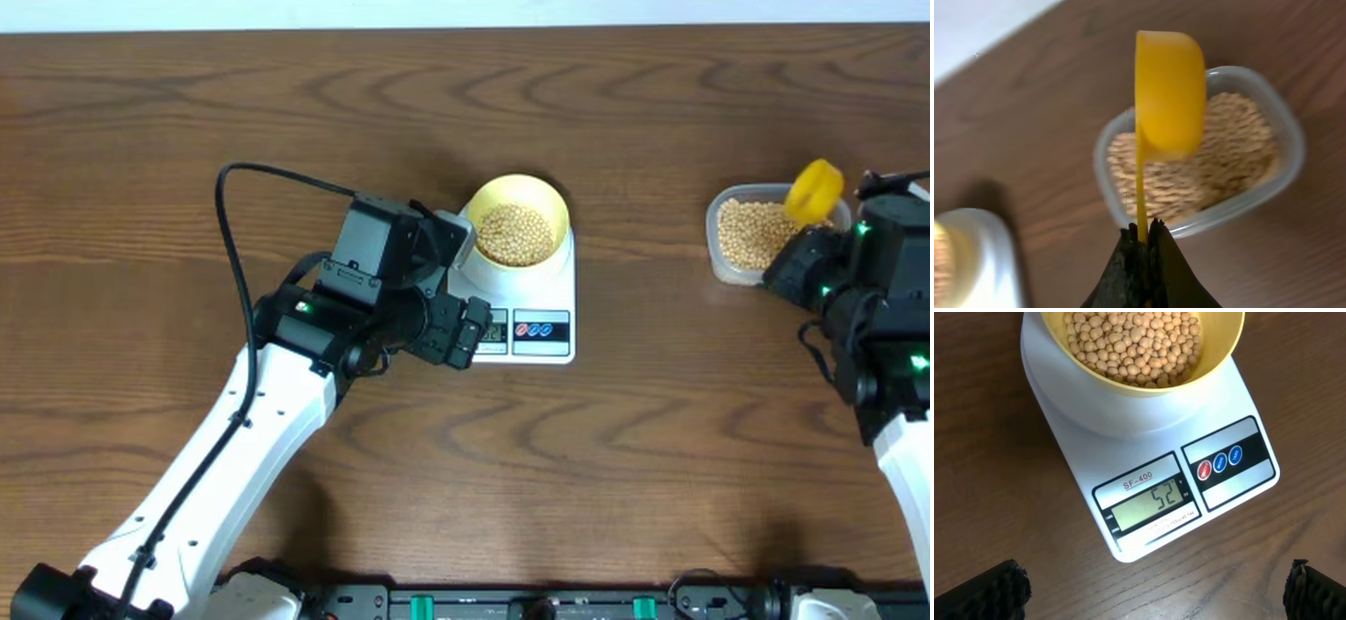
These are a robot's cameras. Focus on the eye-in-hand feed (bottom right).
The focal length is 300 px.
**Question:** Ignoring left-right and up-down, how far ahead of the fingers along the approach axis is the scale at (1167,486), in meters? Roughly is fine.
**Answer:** 0.13 m more.

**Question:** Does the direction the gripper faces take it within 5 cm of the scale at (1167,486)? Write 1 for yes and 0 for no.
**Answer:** 1

